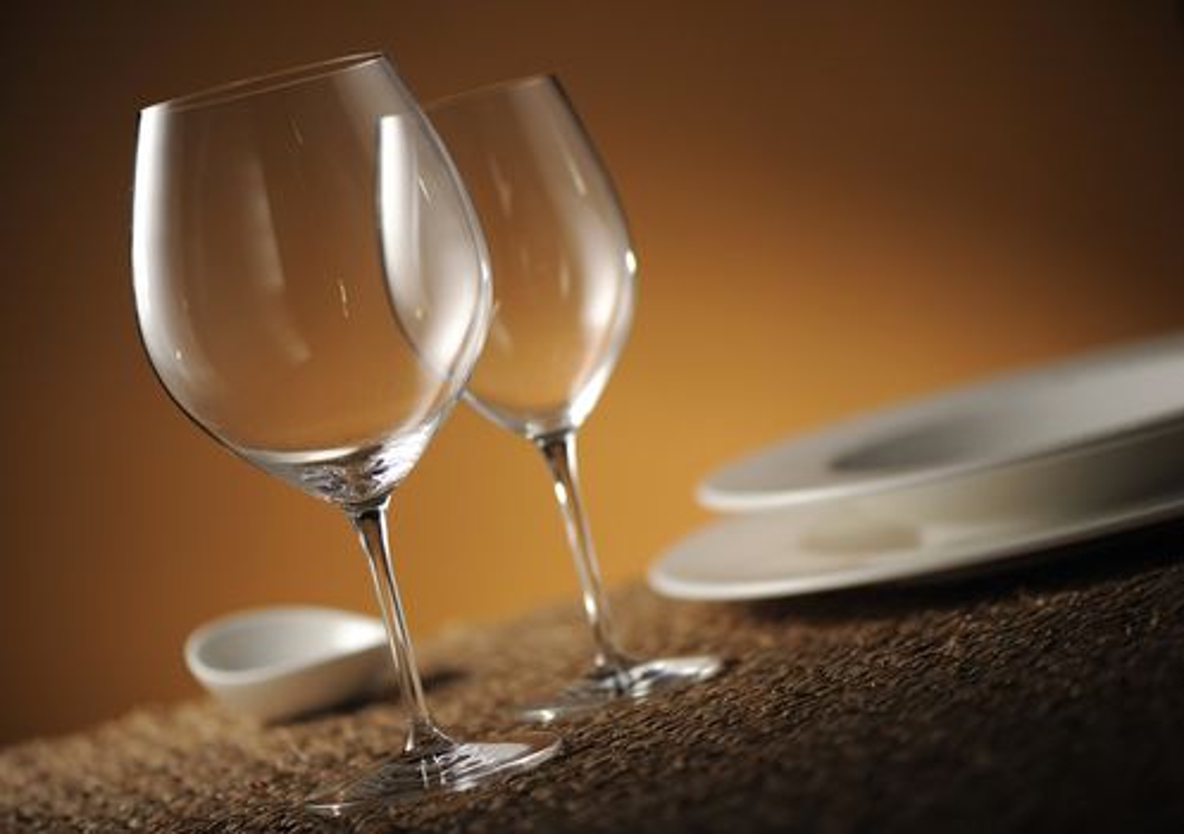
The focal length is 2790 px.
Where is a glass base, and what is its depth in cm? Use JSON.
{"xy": [437, 773], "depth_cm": 84.8}
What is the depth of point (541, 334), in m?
0.944
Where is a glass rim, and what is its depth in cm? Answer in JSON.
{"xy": [263, 82], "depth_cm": 82.1}
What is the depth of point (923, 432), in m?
1.111
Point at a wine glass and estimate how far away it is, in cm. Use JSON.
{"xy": [320, 320], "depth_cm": 80.2}
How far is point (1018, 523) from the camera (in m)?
0.944
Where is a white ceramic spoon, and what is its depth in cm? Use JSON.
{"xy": [289, 658], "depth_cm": 116.7}
